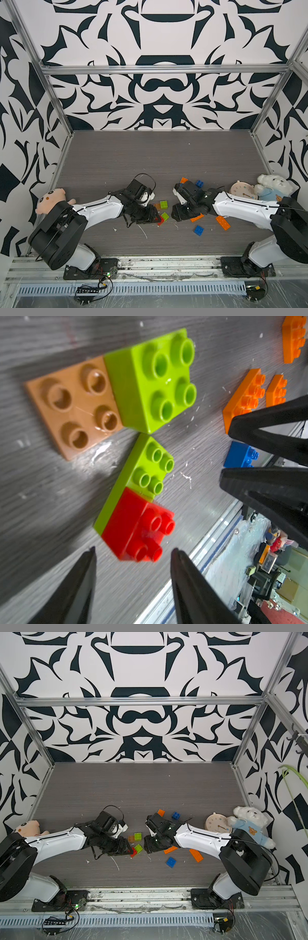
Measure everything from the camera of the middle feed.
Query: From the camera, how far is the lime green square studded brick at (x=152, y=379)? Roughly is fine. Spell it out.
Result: seven centimetres
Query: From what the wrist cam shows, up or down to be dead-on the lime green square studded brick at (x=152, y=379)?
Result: up
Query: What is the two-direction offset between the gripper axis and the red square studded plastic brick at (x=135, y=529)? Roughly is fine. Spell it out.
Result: right by zero centimetres / up by two centimetres
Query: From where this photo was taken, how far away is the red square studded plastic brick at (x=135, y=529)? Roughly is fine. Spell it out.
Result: nine centimetres
